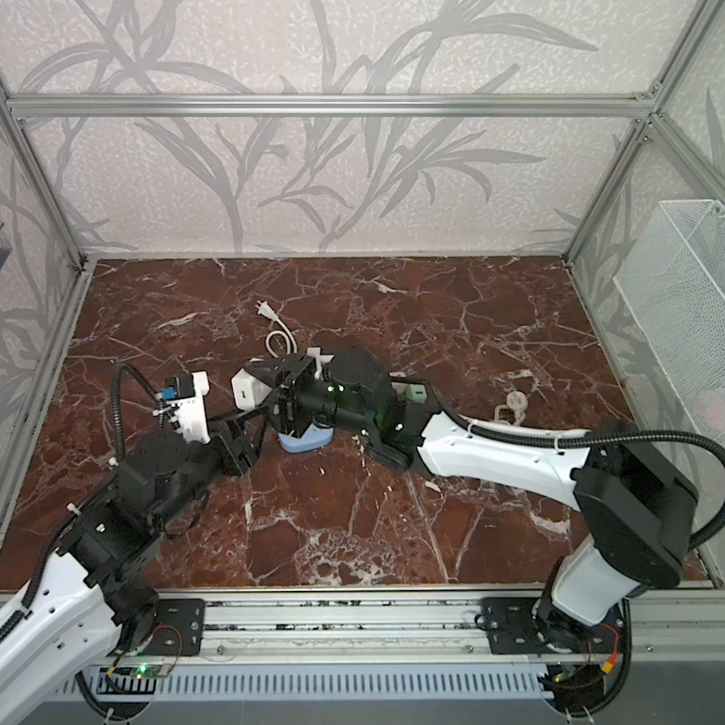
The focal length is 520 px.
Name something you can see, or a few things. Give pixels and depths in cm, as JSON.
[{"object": "aluminium frame", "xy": [437, 627], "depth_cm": 76.8}, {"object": "aluminium base rail", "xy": [253, 627], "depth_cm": 76.7}]
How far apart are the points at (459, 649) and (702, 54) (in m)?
1.031
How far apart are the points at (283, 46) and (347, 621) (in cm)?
93.5
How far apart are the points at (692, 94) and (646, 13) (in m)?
0.166
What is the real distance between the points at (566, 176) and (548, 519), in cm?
71.0
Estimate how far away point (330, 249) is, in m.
1.270
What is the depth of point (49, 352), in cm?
112.4
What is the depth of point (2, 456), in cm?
97.9
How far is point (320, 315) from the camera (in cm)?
113.6
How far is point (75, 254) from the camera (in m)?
1.245
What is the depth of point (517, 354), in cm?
106.7
